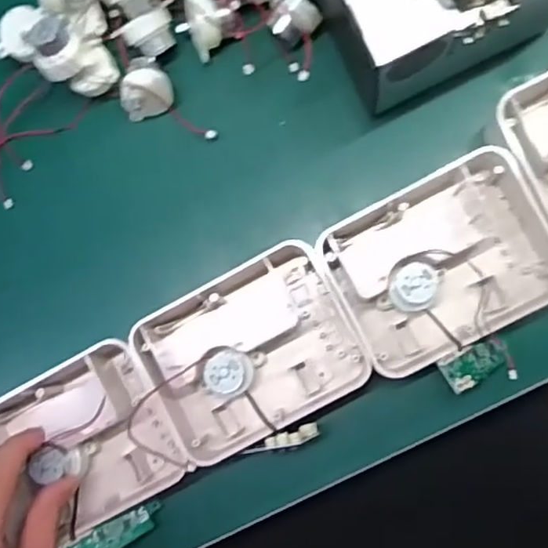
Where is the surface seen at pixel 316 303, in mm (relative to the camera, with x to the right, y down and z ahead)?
(28, 20, 413)

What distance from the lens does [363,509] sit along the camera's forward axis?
62.9cm

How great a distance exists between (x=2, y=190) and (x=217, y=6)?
196mm

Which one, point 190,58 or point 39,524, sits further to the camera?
point 190,58

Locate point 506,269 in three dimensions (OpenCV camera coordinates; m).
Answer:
(0.150, -0.003, 0.402)

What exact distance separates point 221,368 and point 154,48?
217 millimetres

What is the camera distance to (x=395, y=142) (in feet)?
1.41

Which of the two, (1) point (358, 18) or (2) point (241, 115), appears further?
(2) point (241, 115)

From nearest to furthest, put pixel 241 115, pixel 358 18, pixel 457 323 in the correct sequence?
pixel 358 18 < pixel 457 323 < pixel 241 115

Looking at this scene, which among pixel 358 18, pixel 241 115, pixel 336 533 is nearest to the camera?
pixel 358 18

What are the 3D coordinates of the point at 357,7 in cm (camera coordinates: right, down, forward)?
(4.5, -14.3, 35.0)

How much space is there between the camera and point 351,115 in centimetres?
42.8

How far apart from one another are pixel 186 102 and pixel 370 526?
447 mm

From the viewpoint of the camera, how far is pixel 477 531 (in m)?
0.61

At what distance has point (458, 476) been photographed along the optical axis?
0.63m

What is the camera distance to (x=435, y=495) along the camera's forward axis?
24.77 inches

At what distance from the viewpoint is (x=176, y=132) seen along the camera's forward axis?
0.45m

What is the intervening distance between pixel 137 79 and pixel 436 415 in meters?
0.29

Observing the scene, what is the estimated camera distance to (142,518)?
40.3cm

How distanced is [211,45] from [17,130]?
143mm

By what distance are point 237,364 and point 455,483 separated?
36.0 centimetres

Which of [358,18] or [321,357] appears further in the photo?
[321,357]

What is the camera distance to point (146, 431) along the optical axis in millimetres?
406
